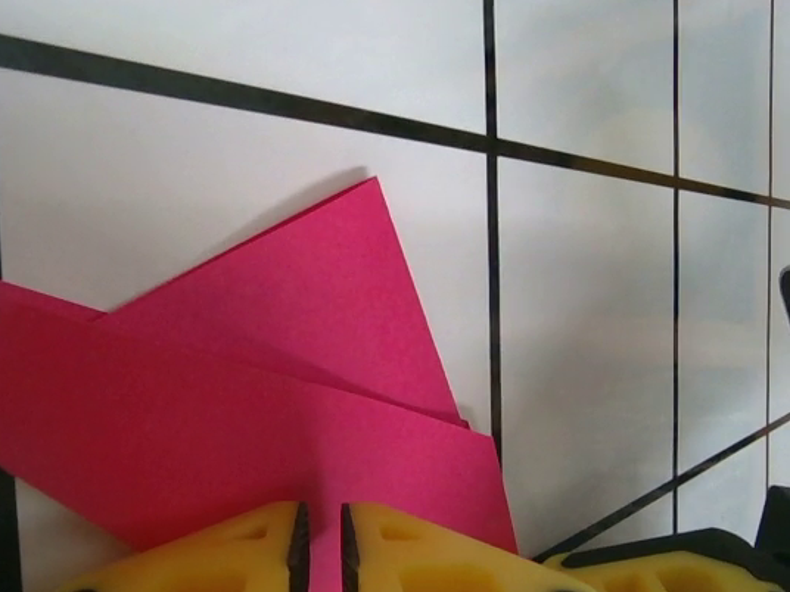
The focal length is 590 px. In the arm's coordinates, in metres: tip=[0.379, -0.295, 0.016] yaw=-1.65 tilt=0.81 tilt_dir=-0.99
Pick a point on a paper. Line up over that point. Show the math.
Paper: at (246, 401)
Where the gripper would land: (315, 523)
Offset right in the picture ~ -0.013 m
Offset up in the picture ~ 0.021 m
Picture right, in the arm's axes = (cos(yaw), sin(yaw)) = (cos(-1.65), sin(-1.65)) = (-0.079, -0.997)
Picture up, in the arm's axes = (-sin(yaw), cos(yaw)) = (0.997, -0.079)
Move = offset right * picture right + offset up * picture up = -0.013 * (-0.079, -0.997) + 0.021 * (0.997, -0.079) = (0.022, 0.011) m
New position = tip + move = (0.379, -0.295) + (0.022, 0.011) = (0.401, -0.284) m
Distance to move = sqrt(0.022**2 + 0.011**2) = 0.025 m
Lined up already (within 0.02 m)? 0.025 >= 0.02, so no
